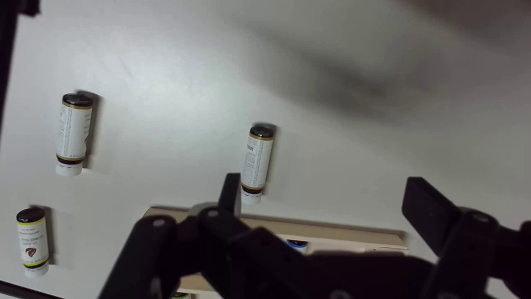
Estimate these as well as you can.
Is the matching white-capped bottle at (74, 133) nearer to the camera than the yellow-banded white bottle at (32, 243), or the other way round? Going with the matching white-capped bottle.
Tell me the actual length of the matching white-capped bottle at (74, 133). I'd say 0.080 metres.
